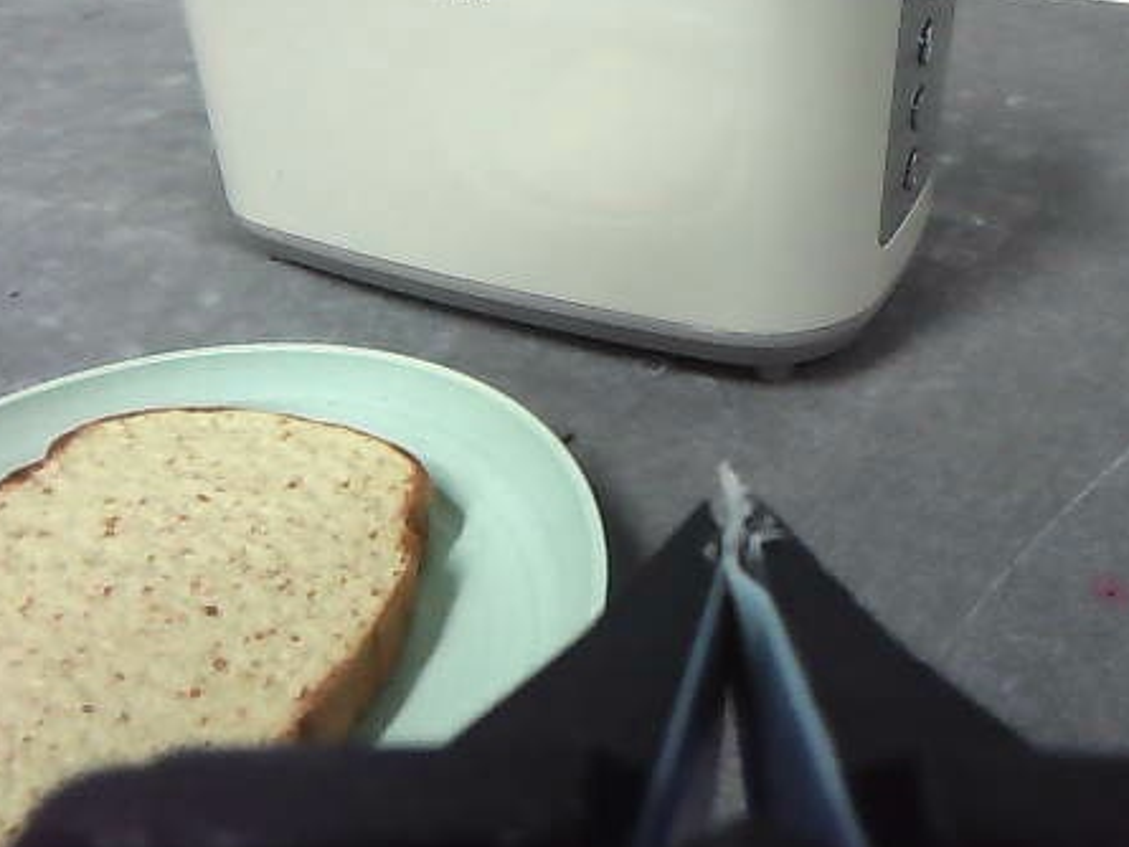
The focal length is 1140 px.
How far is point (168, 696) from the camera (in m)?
0.233
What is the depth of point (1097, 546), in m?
0.310
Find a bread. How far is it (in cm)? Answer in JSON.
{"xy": [196, 576], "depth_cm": 26.2}
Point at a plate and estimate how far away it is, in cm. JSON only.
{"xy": [518, 584], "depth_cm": 28.6}
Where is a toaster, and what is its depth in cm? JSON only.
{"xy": [569, 8], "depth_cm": 30.9}
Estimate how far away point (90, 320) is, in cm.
38.7
